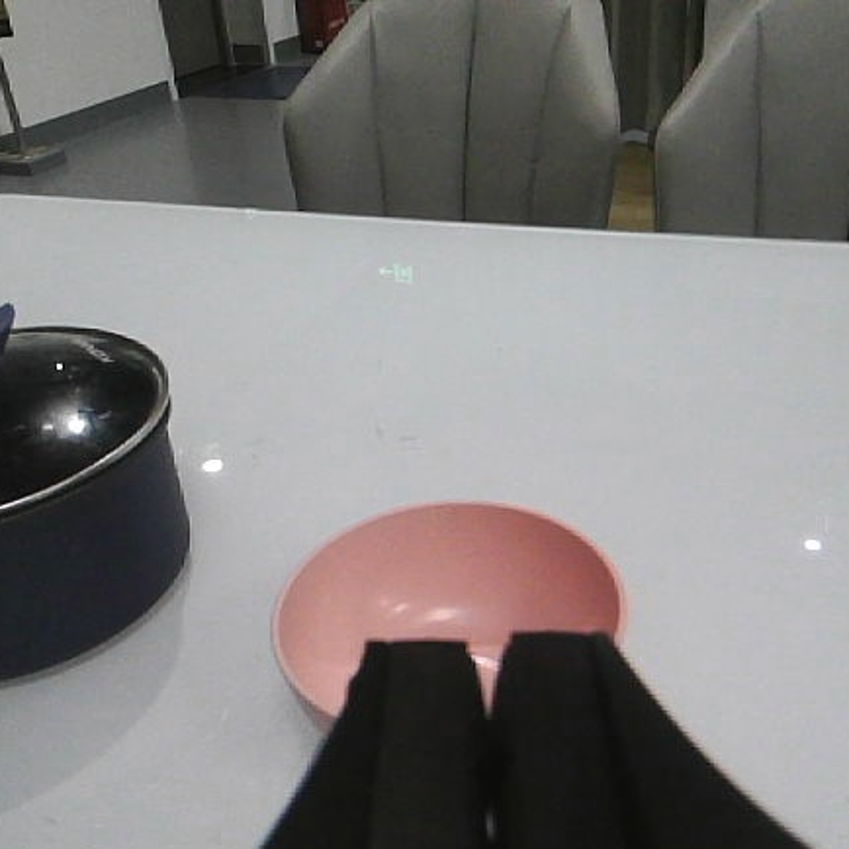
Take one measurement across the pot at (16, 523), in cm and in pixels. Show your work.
Physical size ≈ 16.7 cm
Opposite edges: (17, 331), (17, 675)
Apparent size = 675 − 331 = 344 px
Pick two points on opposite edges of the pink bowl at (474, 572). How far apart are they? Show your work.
Physical size ≈ 13.5 cm
Opposite edges: (273, 623), (619, 585)
Apparent size = √((619 − 273)² + (623 − 585)²) = 348 px
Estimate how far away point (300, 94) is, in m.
1.321
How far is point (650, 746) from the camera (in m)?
0.089
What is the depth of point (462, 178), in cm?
139.4
